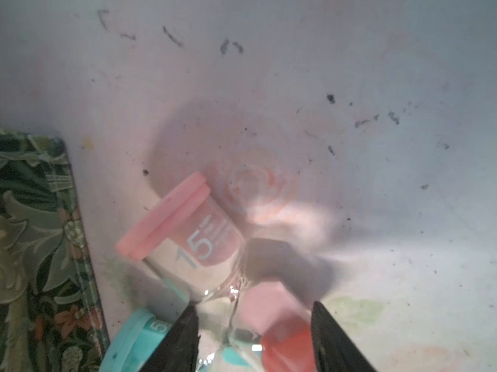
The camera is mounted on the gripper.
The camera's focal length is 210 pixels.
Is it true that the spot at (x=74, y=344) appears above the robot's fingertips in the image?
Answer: no
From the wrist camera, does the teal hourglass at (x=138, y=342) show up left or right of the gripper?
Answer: left
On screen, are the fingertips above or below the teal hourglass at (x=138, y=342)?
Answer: above
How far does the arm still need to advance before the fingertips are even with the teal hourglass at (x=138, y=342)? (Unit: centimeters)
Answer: 1.1
